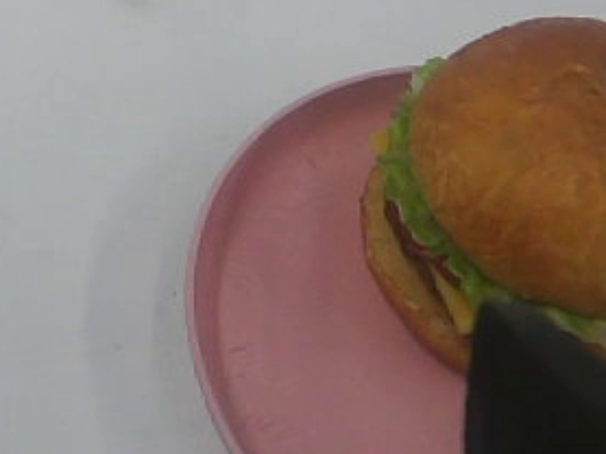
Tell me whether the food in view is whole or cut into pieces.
The burger looks whole, though part of it is out of view.
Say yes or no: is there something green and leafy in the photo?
Yes, there is.
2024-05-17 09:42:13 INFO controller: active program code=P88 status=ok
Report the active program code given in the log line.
The active program code is P88.
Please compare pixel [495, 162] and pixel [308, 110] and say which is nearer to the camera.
pixel [495, 162]
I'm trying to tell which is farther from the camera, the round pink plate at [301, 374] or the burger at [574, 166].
the round pink plate
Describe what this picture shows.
A burger with lettuce sits on a round pink plate on a white surface, with a dark gripper part at the lower right.
